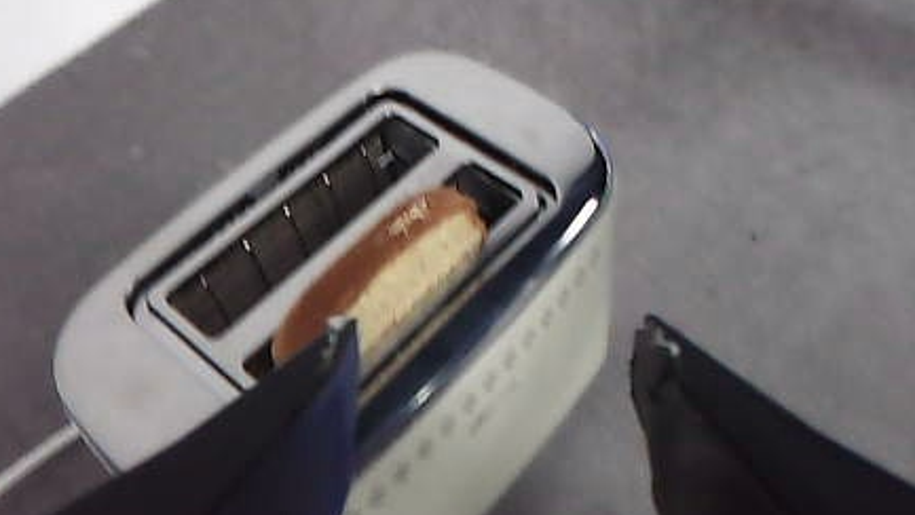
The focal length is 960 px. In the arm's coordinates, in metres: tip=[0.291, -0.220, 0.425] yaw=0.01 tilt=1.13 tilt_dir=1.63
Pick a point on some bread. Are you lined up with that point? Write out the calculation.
Bread: at (387, 271)
Spot straight below the gripper: below the picture
Error right in the picture ≈ -0.060 m
Error up in the picture ≈ 0.150 m
Picture right, in the arm's axes = (cos(yaw), sin(yaw)) = (cos(0.01), sin(0.01)) = (1.000, 0.010)
Picture up, in the arm's axes = (-sin(yaw), cos(yaw)) = (-0.010, 1.000)
Move = error right * picture right + error up * picture up = -0.060 * (1.000, 0.010) + 0.150 * (-0.010, 1.000) = (-0.061, 0.149) m
Goal = tip + move = (0.291, -0.220) + (-0.061, 0.149) = (0.230, -0.071) m
Distance to move = sqrt((-0.061)^2 + 0.149^2) = 0.161 m
Lined up (within 0.02 m)? 0.161 >= 0.02, so no
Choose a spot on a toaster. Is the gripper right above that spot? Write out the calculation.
Toaster: at (506, 349)
Spot straight below the gripper: below the picture
Error right in the picture ≈ -0.020 m
Error up in the picture ≈ 0.154 m
Picture right, in the arm's axes = (cos(yaw), sin(yaw)) = (cos(0.01), sin(0.01)) = (1.000, 0.010)
Picture up, in the arm's axes = (-sin(yaw), cos(yaw)) = (-0.010, 1.000)
Move = error right * picture right + error up * picture up = -0.020 * (1.000, 0.010) + 0.154 * (-0.010, 1.000) = (-0.022, 0.154) m
Goal = tip + move = (0.291, -0.220) + (-0.022, 0.154) = (0.269, -0.066) m
Distance to move = sqrt((-0.022)^2 + 0.154^2) = 0.156 m
Lined up (within 0.02 m)? 0.156 >= 0.02, so no
